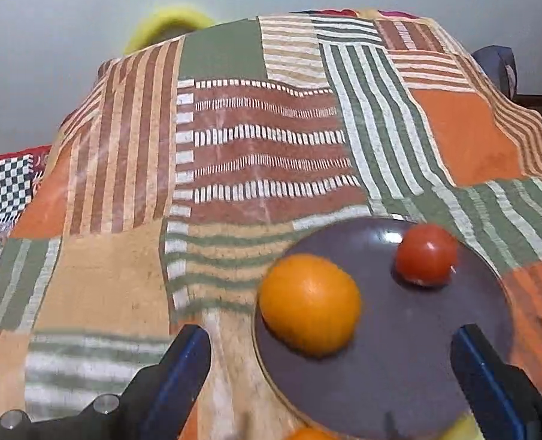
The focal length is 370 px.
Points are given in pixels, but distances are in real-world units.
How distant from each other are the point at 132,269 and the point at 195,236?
0.214 feet

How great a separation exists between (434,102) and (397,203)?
0.186 m

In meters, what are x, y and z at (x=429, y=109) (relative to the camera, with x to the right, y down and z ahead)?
(0.197, -0.143, 0.423)

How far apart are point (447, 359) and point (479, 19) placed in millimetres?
1568

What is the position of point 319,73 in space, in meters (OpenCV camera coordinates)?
(0.060, -0.198, 0.465)

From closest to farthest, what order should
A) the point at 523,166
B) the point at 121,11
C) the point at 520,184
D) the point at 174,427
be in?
1. the point at 174,427
2. the point at 520,184
3. the point at 523,166
4. the point at 121,11

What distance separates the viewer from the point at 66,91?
1.115 meters

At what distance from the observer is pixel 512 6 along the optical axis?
1.170 m

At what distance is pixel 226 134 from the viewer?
0.390 metres

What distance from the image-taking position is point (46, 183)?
35.7 cm

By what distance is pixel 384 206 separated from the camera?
0.344m

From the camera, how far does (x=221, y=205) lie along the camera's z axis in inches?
13.96

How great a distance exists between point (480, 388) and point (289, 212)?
28.4 cm

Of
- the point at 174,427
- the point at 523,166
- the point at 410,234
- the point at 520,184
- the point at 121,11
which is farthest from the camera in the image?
the point at 121,11

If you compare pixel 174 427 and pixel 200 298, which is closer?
pixel 174 427

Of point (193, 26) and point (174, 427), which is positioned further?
point (193, 26)

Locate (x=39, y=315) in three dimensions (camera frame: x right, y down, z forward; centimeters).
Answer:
(-19.6, 7.5, 25.5)

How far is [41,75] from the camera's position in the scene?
3.407 feet

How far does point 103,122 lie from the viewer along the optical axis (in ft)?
1.260

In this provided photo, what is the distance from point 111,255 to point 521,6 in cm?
181.5

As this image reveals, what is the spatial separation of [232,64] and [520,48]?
1660 millimetres

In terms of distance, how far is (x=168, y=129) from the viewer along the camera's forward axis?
39.5 centimetres

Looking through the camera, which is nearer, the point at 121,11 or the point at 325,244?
the point at 325,244
